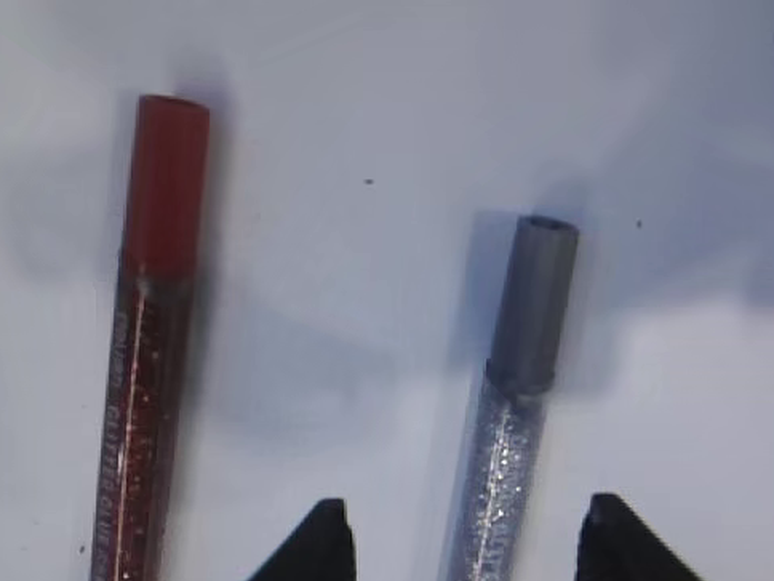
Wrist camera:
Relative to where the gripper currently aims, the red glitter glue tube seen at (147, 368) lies 6.2 cm to the left and 0.5 cm up.
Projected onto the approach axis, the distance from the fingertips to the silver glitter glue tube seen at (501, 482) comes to 3.5 cm.
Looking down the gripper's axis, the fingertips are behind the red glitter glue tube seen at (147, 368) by 4.6 cm.
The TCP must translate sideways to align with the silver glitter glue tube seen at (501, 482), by 0.9 cm to the right.
